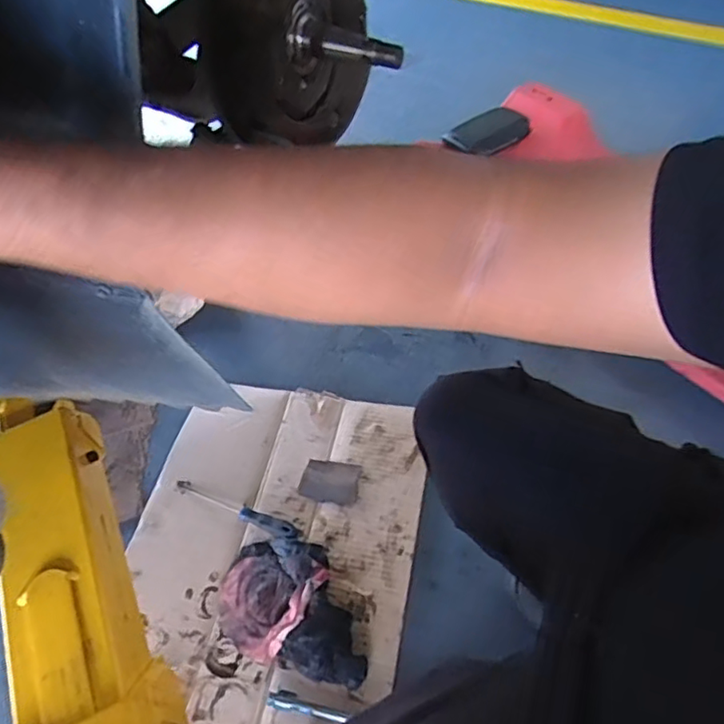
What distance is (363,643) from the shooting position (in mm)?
835

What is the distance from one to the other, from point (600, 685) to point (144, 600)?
0.647 meters

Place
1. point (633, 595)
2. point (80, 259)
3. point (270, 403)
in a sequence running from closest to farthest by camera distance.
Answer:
point (80, 259) < point (633, 595) < point (270, 403)

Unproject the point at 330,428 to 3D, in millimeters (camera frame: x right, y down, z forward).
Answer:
(-55, 117, 1036)

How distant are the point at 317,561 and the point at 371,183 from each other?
0.745 m

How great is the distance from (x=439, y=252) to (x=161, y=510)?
0.828m

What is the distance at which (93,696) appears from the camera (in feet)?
1.484

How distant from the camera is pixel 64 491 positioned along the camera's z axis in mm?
556

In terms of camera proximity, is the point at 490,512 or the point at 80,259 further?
the point at 490,512

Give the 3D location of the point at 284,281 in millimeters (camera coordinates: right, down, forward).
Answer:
(-36, -37, 267)

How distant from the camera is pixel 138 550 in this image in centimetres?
92.9

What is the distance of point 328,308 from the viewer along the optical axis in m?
0.286

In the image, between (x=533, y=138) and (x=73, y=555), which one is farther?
(x=533, y=138)

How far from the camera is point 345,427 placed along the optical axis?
3.396ft

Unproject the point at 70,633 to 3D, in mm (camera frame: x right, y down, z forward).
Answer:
(-228, 213, 476)

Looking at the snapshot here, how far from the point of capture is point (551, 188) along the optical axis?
0.267 m

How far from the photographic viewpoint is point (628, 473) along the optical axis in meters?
0.607

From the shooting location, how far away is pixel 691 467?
59.7 cm

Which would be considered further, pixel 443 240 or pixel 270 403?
pixel 270 403

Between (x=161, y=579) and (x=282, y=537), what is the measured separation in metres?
0.190

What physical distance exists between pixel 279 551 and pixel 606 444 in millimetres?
525

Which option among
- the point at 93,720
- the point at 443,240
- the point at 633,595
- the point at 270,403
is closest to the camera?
the point at 443,240

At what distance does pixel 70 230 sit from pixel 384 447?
2.688ft
